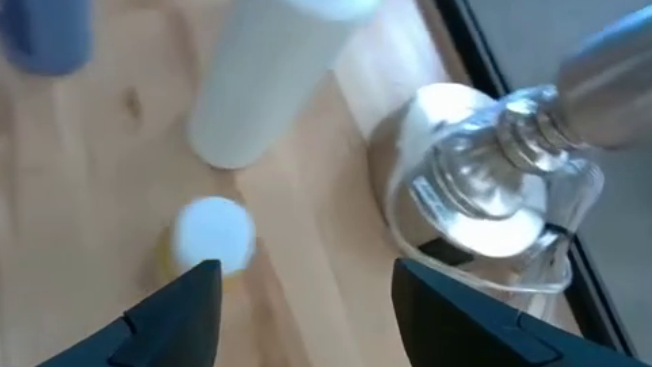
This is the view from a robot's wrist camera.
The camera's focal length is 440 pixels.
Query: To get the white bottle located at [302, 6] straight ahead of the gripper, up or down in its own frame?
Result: Up.
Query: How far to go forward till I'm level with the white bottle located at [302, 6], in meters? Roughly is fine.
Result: Approximately 0.06 m.
